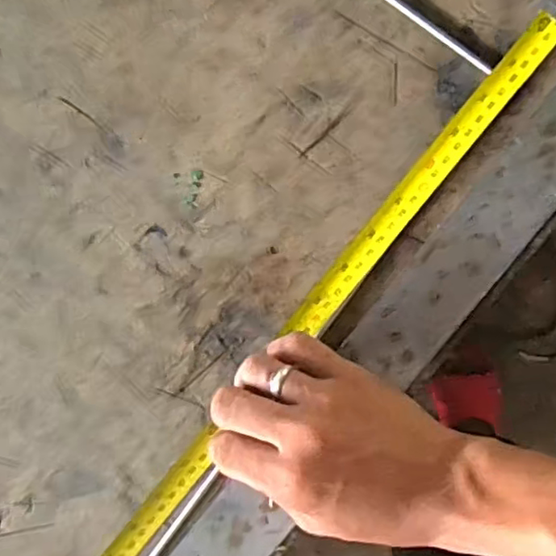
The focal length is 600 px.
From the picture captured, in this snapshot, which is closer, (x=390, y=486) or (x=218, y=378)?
(x=390, y=486)

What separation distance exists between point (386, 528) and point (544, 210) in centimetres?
19.5

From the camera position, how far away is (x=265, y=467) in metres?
0.31

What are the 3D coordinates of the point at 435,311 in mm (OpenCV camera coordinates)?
(92, 18, 362)

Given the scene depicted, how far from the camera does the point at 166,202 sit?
0.36 meters

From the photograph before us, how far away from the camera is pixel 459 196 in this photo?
0.35 metres

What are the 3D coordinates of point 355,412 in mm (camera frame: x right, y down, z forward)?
(38, 65, 307)

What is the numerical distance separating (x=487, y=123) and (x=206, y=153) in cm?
16.5

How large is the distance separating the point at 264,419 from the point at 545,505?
0.13m

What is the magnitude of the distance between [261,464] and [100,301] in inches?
5.58

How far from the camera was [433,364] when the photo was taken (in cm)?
36.8

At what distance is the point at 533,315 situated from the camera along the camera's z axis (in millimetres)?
1087

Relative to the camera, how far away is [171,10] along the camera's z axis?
35.1 centimetres

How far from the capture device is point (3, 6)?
360 mm

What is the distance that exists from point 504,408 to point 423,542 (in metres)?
0.84

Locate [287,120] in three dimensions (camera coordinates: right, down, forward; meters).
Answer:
(0.006, -0.096, 0.356)

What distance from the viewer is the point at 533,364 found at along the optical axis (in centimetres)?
111.5

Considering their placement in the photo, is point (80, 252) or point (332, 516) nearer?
point (332, 516)

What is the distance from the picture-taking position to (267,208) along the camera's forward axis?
0.36m

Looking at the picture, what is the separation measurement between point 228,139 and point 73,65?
10.7 centimetres

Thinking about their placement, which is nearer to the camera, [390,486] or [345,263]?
[390,486]
